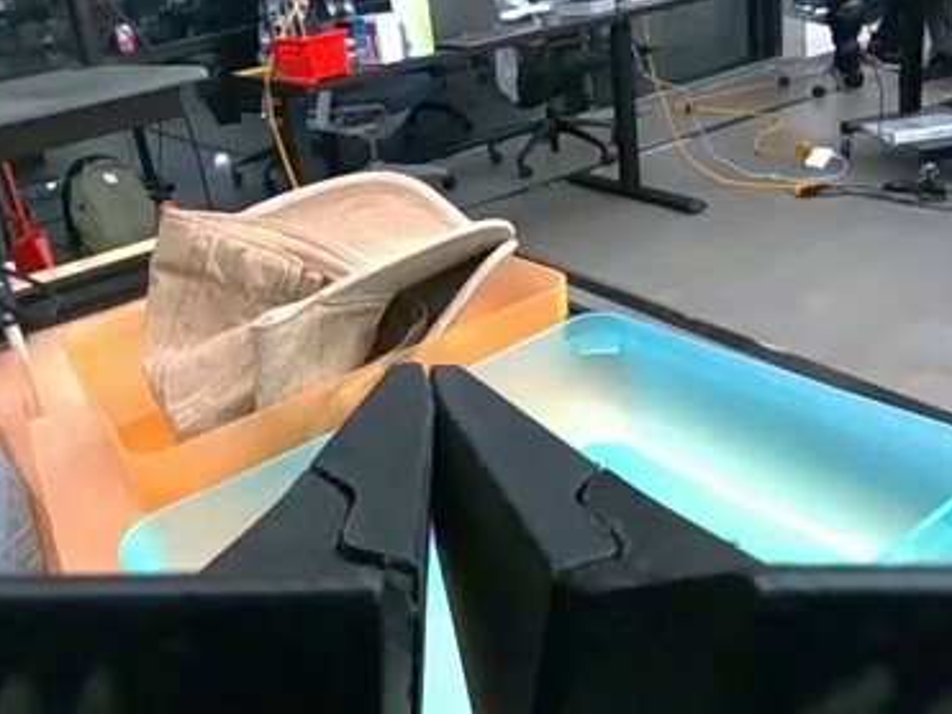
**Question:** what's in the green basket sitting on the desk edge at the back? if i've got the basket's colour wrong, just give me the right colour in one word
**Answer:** red

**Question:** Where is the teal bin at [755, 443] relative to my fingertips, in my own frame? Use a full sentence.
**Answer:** In the tool frame, the teal bin at [755, 443] is offset from the fingertips by 159 millimetres right, 149 millimetres down and 212 millimetres forward.

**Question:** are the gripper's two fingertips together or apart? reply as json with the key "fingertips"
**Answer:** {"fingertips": "together"}

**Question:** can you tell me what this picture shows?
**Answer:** a black gripper points at a blue bin and an orange bin with a beige cap in it, with desks, chairs and cables in the room behind.

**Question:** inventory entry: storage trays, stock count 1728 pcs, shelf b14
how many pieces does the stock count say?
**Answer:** 1728 pcs

